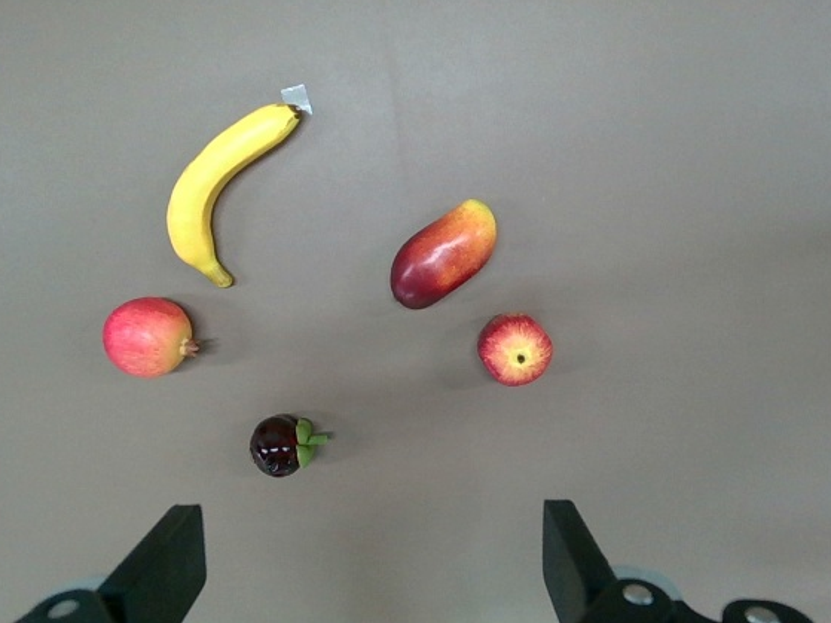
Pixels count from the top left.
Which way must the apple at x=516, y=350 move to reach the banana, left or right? Left
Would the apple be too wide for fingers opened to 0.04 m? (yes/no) Yes
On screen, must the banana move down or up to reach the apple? Down
